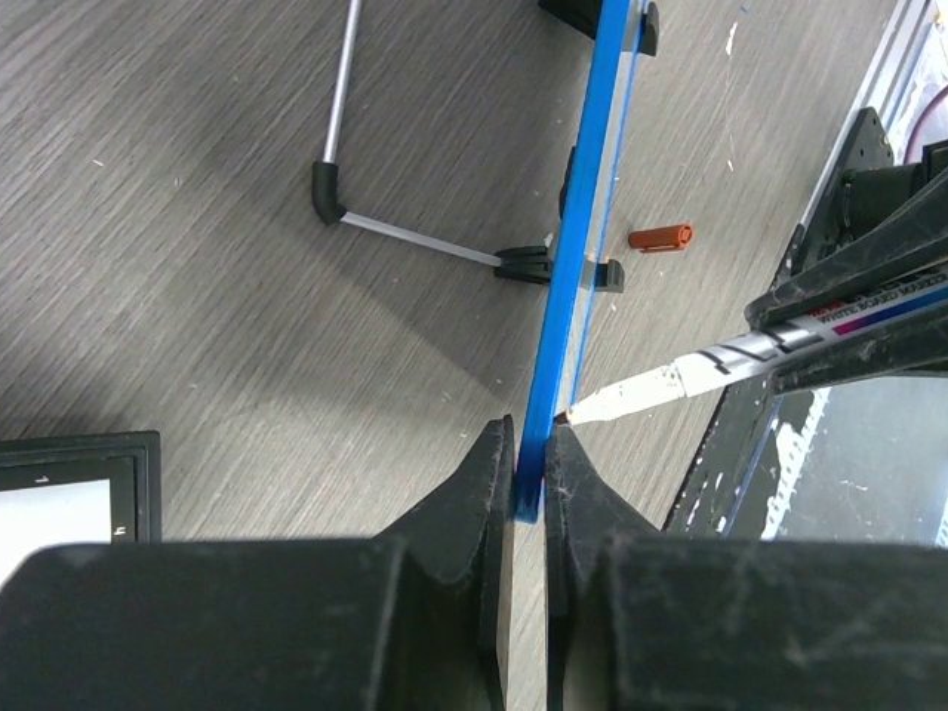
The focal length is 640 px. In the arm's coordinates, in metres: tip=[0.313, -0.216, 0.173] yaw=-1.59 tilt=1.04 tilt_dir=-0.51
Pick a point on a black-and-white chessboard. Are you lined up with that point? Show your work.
Black-and-white chessboard: at (19, 496)
Going straight down, the gripper lands at: (299, 399)
Offset right in the picture ≈ -0.095 m
Offset up in the picture ≈ -0.025 m
Picture right, in the arm's axes = (cos(yaw), sin(yaw)) = (cos(-1.59), sin(-1.59)) = (-0.019, -1.000)
Picture up, in the arm's axes = (-sin(yaw), cos(yaw)) = (1.000, -0.019)
Move = offset right × picture right + offset up × picture up = -0.095 × (-0.019, -1.000) + (-0.025) × (1.000, -0.019) = (-0.023, 0.095) m
Goal = tip + move = (0.313, -0.216) + (-0.023, 0.095) = (0.290, -0.121) m
Distance to move = √((-0.023)² + 0.095²) = 0.098 m
Lined up (within 0.02 m)? 0.098 ≥ 0.02, so no
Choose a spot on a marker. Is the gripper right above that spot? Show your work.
Marker: at (747, 356)
Going straight down, the gripper lands at: (299, 399)
Offset right in the picture ≈ 0.040 m
Offset up in the picture ≈ 0.019 m
Picture right, in the arm's axes = (cos(yaw), sin(yaw)) = (cos(-1.59), sin(-1.59)) = (-0.019, -1.000)
Picture up, in the arm's axes = (-sin(yaw), cos(yaw)) = (1.000, -0.019)
Move = offset right × picture right + offset up × picture up = 0.040 × (-0.019, -1.000) + 0.019 × (1.000, -0.019) = (0.018, -0.040) m
Goal = tip + move = (0.313, -0.216) + (0.018, -0.040) = (0.331, -0.256) m
Distance to move = √(0.018² + (-0.040)²) = 0.044 m
Lined up (within 0.02 m)? 0.044 ≥ 0.02, so no
